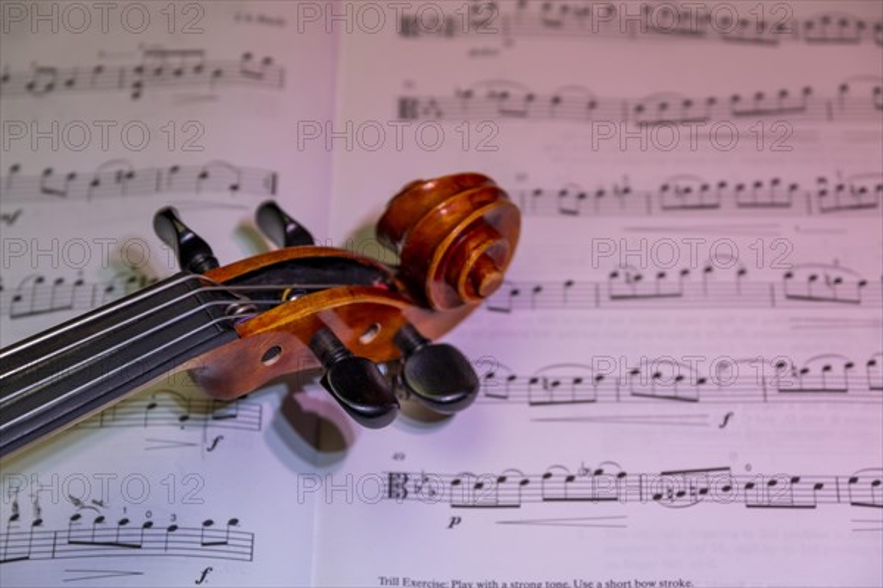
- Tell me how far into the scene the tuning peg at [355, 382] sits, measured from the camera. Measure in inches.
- approximately 15.3 inches
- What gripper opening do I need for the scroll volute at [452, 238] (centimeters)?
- approximately 4.3 centimeters
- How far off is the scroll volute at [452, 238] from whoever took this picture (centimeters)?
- approximately 41.2 centimeters
